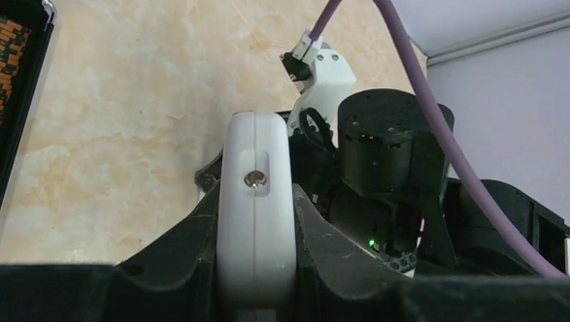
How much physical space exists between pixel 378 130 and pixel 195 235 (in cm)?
17.7

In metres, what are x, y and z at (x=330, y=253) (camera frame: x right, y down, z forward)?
(0.009, 0.019, 0.089)

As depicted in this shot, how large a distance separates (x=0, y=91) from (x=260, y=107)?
0.31 metres

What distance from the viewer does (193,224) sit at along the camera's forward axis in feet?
0.34

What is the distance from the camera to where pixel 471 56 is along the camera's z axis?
998mm

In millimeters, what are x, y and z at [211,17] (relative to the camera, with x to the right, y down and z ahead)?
(-86, -167, 476)

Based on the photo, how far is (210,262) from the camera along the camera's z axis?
0.09 m

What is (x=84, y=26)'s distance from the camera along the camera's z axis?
35.5 cm

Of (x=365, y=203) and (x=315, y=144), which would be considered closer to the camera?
(x=365, y=203)

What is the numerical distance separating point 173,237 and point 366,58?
720 millimetres

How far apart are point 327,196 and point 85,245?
0.20m

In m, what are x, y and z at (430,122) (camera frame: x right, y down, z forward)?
(0.082, -0.022, 0.242)

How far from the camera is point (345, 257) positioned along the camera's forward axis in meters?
0.09

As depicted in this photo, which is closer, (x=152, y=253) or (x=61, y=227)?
(x=152, y=253)

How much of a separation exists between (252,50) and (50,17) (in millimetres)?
268

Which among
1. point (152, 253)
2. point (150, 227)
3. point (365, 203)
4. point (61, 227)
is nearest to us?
point (152, 253)

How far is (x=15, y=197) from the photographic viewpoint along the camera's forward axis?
0.976 ft

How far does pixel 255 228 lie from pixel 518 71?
39.05 inches

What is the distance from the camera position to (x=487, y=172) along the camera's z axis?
90.3cm

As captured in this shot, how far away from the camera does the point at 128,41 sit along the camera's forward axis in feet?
1.27

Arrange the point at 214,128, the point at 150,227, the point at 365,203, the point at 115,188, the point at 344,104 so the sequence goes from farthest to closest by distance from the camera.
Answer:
the point at 214,128 > the point at 150,227 > the point at 115,188 > the point at 365,203 > the point at 344,104

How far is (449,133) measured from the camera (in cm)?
23.9
